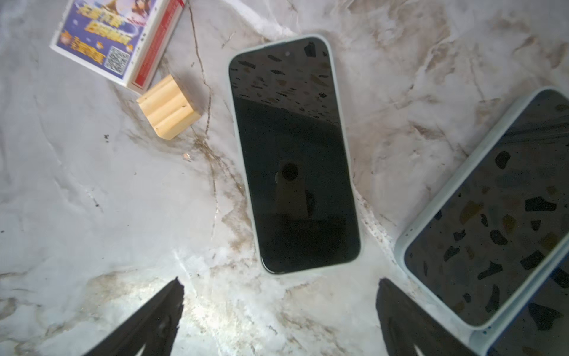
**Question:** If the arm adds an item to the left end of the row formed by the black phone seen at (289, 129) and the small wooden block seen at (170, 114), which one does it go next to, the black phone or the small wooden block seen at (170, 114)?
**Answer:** the small wooden block

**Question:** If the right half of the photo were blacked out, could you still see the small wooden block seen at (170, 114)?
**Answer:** yes

